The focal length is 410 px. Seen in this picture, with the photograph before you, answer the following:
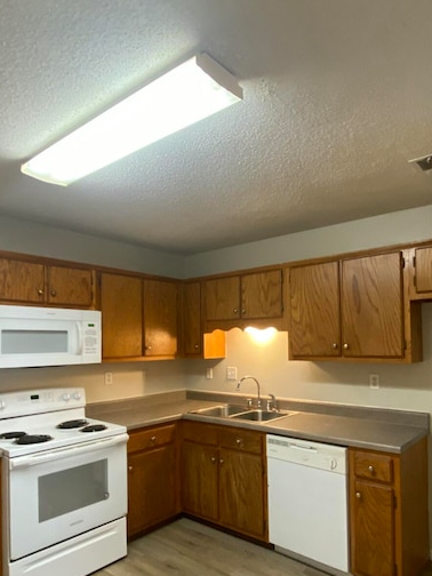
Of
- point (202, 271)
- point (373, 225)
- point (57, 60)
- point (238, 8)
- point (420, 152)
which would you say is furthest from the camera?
point (202, 271)

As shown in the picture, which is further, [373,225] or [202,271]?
[202,271]

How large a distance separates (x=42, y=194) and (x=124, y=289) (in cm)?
103

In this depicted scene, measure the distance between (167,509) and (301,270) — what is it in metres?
2.21

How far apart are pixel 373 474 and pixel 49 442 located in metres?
1.97

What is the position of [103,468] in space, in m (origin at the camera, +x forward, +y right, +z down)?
(2.75, -0.76, 1.25)

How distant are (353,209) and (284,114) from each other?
1.36m

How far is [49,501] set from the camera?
2466mm

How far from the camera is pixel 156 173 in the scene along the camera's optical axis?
2.27 m

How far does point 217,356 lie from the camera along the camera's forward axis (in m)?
3.84

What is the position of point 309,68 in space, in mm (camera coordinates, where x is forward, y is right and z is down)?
(1434, 318, -718)

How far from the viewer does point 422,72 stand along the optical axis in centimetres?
143

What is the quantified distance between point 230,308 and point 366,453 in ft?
5.53

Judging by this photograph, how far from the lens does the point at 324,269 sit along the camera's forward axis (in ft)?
9.71

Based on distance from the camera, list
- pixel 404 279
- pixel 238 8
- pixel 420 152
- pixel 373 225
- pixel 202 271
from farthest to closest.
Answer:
pixel 202 271 → pixel 373 225 → pixel 404 279 → pixel 420 152 → pixel 238 8

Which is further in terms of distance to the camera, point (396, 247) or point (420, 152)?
point (396, 247)

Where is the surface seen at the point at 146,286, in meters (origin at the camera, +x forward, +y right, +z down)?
(3.66, -0.59, 0.01)

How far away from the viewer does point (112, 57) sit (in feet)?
4.69

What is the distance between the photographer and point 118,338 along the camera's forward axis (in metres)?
3.38

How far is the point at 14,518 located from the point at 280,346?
88.5 inches

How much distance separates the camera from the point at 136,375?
12.5 ft

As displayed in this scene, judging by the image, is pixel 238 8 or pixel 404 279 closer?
pixel 238 8

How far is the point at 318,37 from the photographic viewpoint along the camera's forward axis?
130 centimetres
